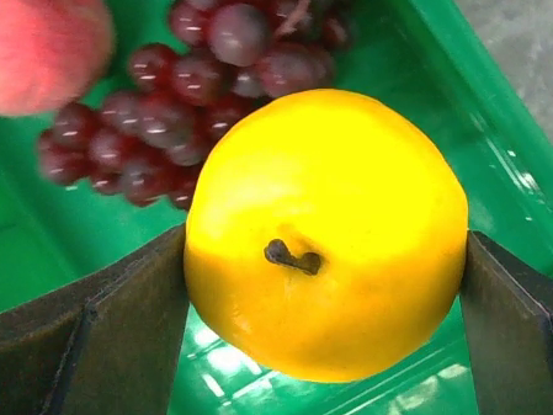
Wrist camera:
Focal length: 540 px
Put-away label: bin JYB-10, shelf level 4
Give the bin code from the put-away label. JYB-10
How far back from the lens is pixel 79,24? (Unit: m) Tell me briefly. The distance from the camera to pixel 79,24 is 0.222 meters.
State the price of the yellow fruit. Can't tell from the photo.
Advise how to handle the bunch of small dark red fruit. Lift gently, without squeezing.
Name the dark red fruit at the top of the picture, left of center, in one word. Grapes
